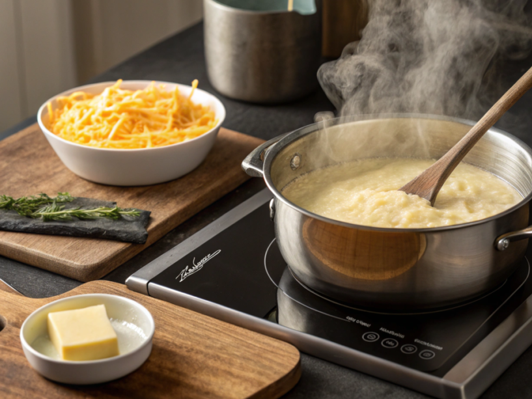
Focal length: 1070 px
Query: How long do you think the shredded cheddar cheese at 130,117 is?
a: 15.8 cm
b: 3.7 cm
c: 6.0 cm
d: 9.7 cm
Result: a
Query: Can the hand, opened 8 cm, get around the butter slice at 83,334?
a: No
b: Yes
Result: b
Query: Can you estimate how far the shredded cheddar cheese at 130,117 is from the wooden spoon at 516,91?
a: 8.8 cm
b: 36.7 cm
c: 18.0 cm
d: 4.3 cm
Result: b
